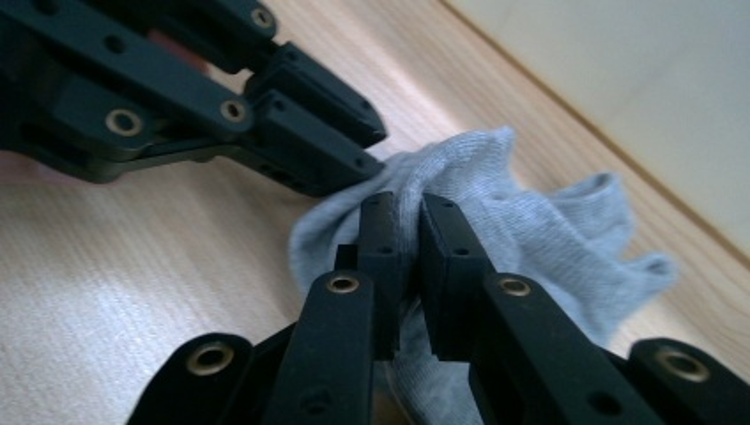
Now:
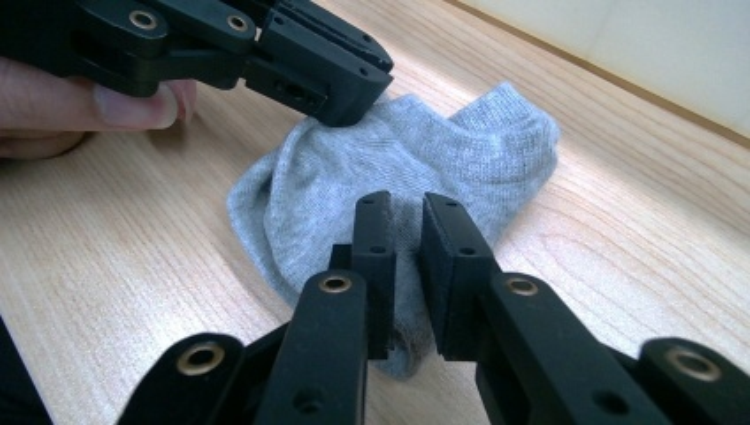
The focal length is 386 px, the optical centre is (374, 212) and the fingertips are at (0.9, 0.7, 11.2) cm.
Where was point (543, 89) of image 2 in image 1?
[551, 151]
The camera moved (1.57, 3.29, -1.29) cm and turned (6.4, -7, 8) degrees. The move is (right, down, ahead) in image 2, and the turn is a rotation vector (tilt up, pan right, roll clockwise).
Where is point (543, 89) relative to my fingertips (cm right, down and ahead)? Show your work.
In image 1: (551, 151)
Lens distortion: small
Corrected for the turn = (551, 151) rotated by (-6.4, 7, -8) degrees = (600, 163)
Shift in y = 163 − 89 = 74 px
Pixels from centre = 163 − 212 = -49 px
Depth = (focal length × move down − pixels from centre × move ahead) / shift = (386 × 3.29 − (-49) × (-1.29)) / 74 = (1269.94 − 63.21) / 74 = 1206.73 / 74 = 16.3 cm
Right of the camera = (x − centre x) × depth / focal length = (543 − 374) × 16.3 / 386 = 7.1 cm
Down from the camera = (y − centre y) × depth / focal length = (89 − 212) × 16.3 / 386 = -5.2 cm
Offset = (right, down, depth) − fingertips = (7.1, -5.2, 16.3) − (0.9, 0.7, 11.2) = (6.2, -5.9, 5.1) cm
Between the fingers? no
